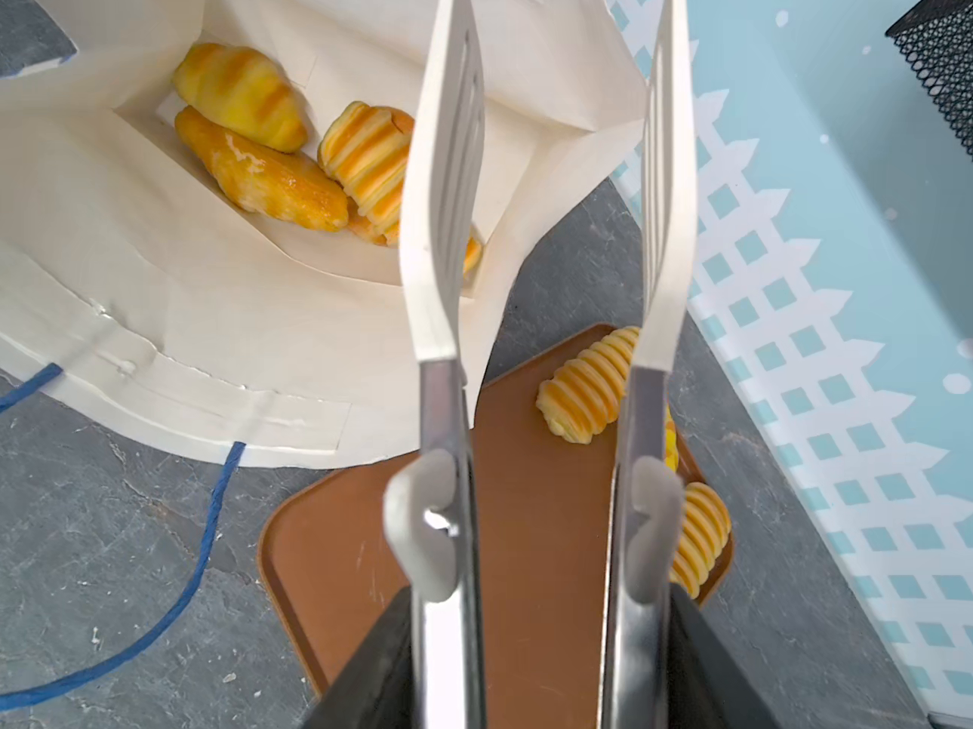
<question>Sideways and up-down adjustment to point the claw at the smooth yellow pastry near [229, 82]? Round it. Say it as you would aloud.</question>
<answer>twenty-one centimetres to the left, seven centimetres up</answer>
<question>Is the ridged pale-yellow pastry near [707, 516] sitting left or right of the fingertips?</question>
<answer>right</answer>
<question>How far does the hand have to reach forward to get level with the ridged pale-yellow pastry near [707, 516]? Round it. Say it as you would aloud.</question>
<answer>twenty-nine centimetres</answer>
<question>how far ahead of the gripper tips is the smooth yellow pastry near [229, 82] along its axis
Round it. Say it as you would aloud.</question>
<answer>thirty-two centimetres</answer>
